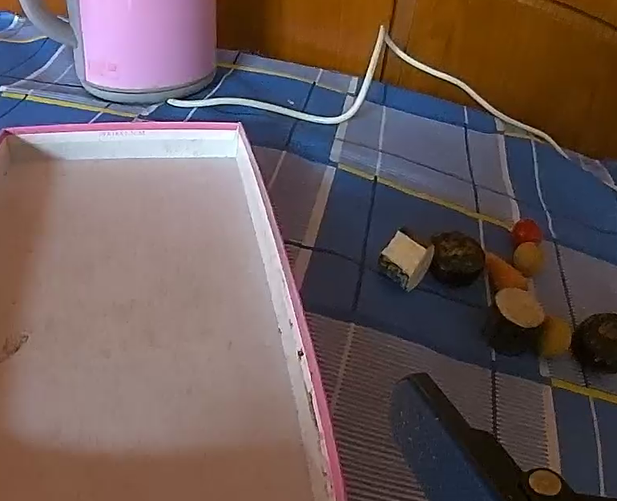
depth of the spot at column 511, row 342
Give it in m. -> 0.279 m
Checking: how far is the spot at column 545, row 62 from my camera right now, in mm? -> 515 mm
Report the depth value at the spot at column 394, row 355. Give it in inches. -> 10.5 in
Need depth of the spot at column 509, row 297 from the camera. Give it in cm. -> 28.9 cm
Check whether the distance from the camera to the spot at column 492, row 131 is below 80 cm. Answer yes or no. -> yes
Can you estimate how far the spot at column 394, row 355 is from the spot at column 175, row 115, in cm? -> 28.3 cm
